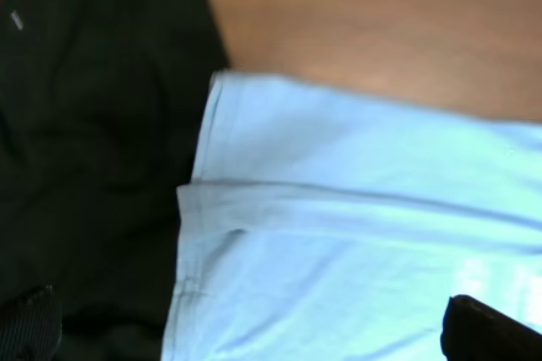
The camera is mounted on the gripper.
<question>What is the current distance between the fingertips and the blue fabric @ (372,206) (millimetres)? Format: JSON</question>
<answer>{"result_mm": 281}</answer>
